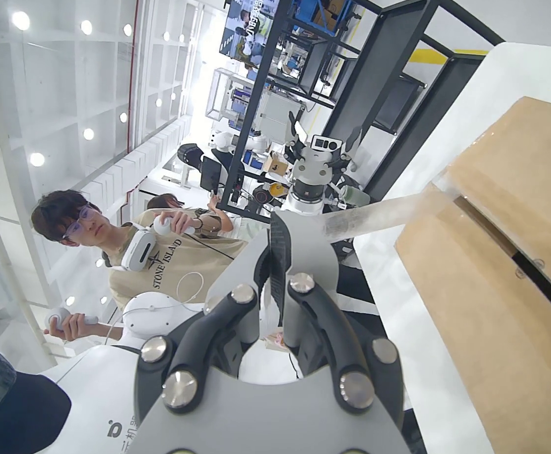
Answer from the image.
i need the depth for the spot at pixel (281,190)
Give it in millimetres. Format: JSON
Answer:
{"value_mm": 893}
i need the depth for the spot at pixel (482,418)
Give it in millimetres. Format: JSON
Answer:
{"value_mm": 197}
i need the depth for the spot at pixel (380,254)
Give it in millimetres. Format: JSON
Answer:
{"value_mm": 631}
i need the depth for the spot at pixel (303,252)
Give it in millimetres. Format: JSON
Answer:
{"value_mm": 98}
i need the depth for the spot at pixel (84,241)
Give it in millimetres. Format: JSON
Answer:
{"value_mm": 849}
